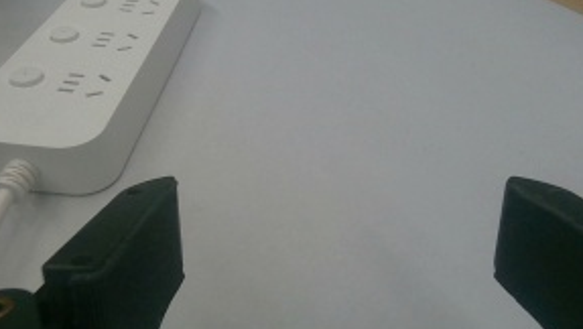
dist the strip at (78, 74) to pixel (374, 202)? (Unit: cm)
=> 16.5cm
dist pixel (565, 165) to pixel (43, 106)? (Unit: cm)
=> 28.4cm
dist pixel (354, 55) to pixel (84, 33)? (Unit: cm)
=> 17.8cm
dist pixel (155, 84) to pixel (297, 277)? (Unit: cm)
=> 14.3cm
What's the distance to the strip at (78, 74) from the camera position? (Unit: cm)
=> 22.6cm
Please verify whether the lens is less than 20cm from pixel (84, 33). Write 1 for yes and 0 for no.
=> 0
